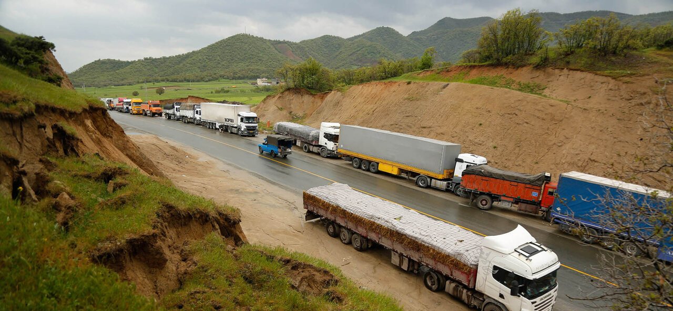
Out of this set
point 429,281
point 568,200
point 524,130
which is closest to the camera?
point 429,281

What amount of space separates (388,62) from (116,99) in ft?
181

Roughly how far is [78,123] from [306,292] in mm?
12161

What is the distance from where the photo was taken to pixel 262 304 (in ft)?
20.0

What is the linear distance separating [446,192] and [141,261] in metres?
20.3

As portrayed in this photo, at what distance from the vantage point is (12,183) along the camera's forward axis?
6.12 meters

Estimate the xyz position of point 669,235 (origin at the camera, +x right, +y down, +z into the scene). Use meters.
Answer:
(5.09, 1.23, 4.85)

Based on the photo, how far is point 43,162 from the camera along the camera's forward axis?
8508 mm

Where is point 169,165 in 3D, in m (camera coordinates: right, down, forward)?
(-11.91, 0.69, 22.61)

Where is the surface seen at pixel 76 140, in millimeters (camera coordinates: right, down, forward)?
(-8810, -508, 10734)

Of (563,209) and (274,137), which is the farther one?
(274,137)

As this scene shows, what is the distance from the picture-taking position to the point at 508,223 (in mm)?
17453

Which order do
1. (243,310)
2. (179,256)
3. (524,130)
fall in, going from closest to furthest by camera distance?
(243,310) < (179,256) < (524,130)

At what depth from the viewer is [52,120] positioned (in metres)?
10.7

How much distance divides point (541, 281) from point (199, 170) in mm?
21465

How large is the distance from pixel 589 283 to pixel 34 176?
17.3m

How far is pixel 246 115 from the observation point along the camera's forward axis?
129ft

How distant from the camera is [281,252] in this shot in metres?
9.27

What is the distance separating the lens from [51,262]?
4.30 meters

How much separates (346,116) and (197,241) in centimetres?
3782

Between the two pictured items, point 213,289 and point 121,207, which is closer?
point 213,289

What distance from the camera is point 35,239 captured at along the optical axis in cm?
448

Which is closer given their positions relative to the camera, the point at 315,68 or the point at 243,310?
the point at 243,310
